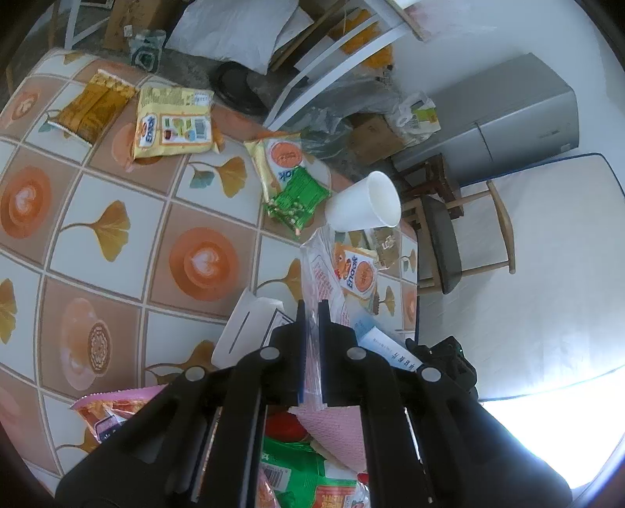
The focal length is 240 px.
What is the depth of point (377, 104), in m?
1.029
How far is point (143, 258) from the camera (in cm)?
16.3
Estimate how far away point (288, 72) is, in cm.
115.3
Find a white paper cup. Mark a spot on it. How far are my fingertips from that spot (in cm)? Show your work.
Where the fingertips would meet: at (313, 310), depth ≈ 13.1 cm
White paper cup: at (370, 203), depth ≈ 26.3 cm
Forward = object depth − fingertip depth = 26.3 − 13.1 = 13.2 cm
Right of the fingertips ≈ 6.3 cm
Down from the fingertips ≈ -8.5 cm
Total distance = √(forward² + right² + down²) = √(13.2² + 6.3² + (-8.5)²) = 16.9 cm
